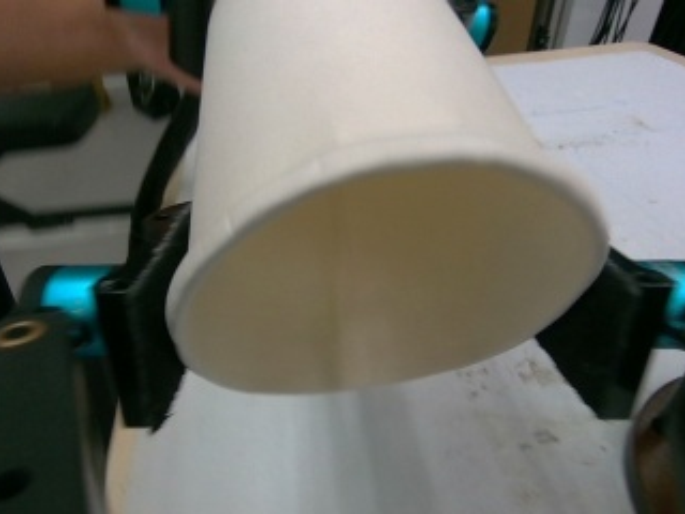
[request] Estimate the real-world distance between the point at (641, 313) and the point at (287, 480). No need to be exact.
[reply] 5 in.
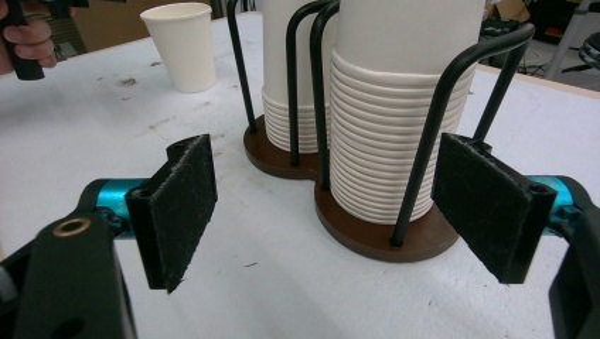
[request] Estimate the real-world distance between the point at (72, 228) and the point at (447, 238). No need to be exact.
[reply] 8 in.
